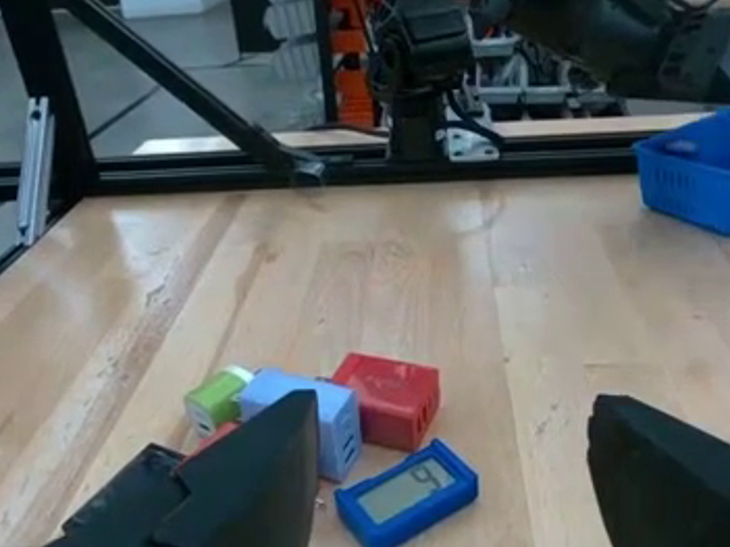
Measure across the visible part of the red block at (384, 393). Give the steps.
True size ≈ 4.7 cm
Edge pixels: (375, 443), (391, 361)
Apparent size = √((391 - 375)² + (443 - 361)²) = 84 px
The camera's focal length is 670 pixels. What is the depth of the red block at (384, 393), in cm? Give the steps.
Distance from the camera = focal length × true size / apparent size = 670 × 4.7 / 84 = 37.5 cm
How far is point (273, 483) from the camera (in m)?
0.078
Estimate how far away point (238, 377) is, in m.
0.381
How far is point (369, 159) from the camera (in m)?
0.706
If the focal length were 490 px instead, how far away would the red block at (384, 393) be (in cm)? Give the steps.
Distance from the camera = focal length × true size / apparent size = 490 × 4.7 / 84 = 27.4 cm
